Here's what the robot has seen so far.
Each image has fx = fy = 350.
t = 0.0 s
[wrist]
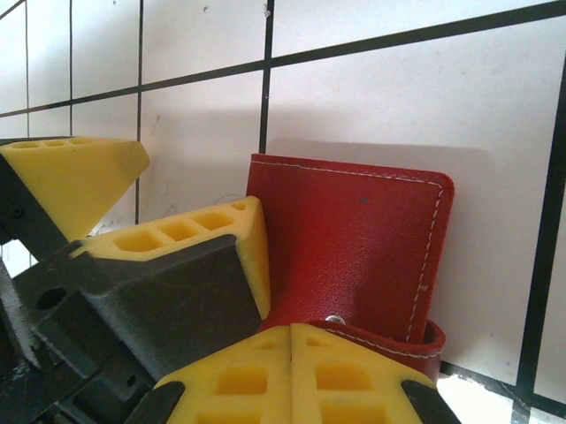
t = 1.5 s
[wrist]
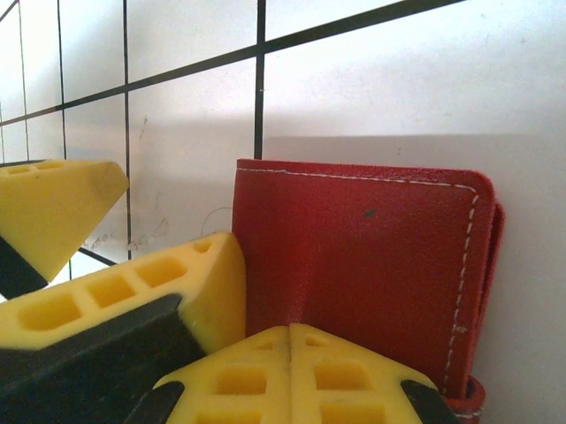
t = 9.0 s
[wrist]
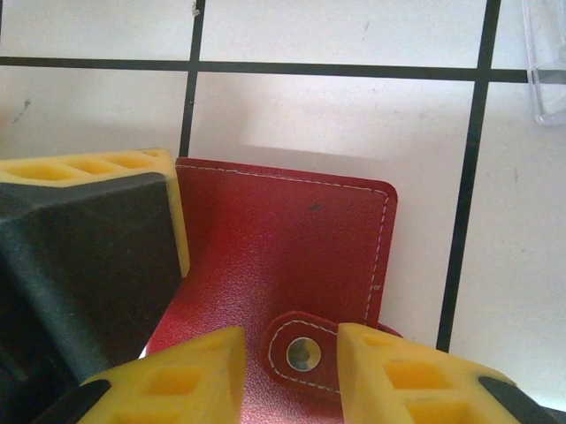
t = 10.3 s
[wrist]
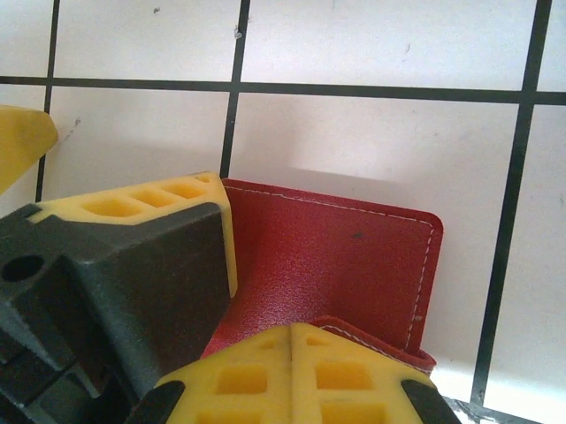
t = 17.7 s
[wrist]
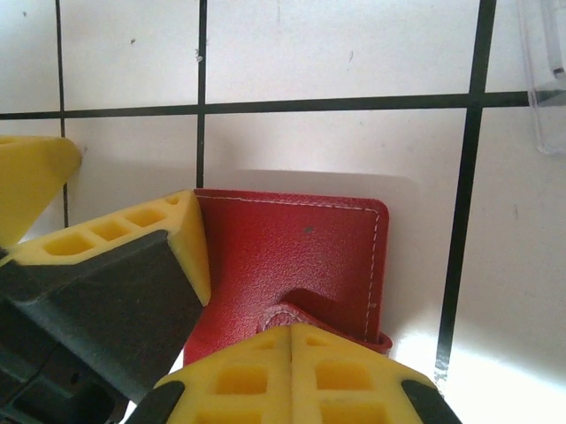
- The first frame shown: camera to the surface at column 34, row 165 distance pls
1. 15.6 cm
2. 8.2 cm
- 1.
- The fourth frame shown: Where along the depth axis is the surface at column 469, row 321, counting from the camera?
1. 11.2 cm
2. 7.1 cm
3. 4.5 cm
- 1.
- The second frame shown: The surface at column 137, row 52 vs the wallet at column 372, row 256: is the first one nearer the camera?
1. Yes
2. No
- 2.
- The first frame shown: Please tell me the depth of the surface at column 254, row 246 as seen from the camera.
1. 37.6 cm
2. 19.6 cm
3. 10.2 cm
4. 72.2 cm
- 3.
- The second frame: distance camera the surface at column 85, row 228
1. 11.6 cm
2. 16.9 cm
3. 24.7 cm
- 2.
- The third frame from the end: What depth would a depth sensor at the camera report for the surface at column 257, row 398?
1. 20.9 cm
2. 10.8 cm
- 2.
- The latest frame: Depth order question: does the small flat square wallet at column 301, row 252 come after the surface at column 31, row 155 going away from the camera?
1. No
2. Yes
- 1.
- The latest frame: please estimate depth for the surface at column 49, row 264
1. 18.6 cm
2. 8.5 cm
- 2.
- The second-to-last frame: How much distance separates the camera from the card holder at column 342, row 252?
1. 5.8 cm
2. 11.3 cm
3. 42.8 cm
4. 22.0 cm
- 2.
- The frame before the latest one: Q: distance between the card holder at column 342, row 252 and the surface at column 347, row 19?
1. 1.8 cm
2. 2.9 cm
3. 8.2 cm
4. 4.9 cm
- 3.
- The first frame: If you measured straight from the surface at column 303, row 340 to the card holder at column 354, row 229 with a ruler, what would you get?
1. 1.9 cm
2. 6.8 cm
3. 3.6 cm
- 3.
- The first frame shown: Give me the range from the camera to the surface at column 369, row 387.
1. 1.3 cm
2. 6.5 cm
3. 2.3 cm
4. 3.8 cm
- 2.
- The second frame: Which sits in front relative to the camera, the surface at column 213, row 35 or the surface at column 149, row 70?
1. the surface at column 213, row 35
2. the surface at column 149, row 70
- 1.
